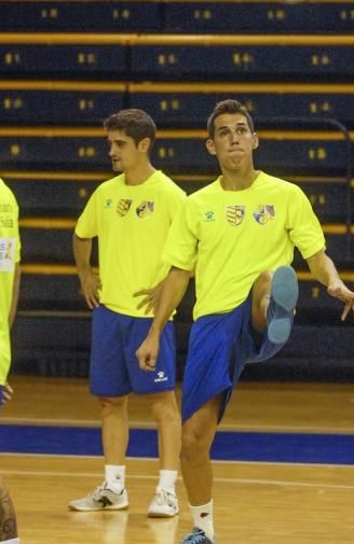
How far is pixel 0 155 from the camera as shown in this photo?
2651 centimetres

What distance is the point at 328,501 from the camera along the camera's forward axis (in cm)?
1526

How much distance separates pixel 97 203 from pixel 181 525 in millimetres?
1965

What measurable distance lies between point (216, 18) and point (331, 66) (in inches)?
45.1

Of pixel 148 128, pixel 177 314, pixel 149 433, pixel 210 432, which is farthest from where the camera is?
pixel 177 314

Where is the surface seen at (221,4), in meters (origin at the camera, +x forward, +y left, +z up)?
(26.43, -0.38, 2.25)

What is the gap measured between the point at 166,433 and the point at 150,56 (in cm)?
1170

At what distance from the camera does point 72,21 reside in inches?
1047

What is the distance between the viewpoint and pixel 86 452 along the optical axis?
60.1 ft

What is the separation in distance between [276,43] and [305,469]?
31.0ft

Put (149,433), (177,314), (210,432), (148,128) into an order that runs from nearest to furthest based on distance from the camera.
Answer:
(210,432), (148,128), (149,433), (177,314)

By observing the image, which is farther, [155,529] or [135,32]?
[135,32]

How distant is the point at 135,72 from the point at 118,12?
1.76 ft

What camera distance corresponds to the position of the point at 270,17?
26.3m

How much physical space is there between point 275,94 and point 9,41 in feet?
7.95

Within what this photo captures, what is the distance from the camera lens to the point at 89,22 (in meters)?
26.5

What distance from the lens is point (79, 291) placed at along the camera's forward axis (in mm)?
25629

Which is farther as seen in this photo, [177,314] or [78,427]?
[177,314]

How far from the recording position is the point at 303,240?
496 inches

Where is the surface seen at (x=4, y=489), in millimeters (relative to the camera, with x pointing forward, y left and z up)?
(10236, 561, -710)

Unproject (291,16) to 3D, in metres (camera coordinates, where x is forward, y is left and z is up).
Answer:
(26.23, -0.96, 2.14)

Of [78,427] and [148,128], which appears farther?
[78,427]

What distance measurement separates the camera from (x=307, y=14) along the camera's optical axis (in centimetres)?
2614
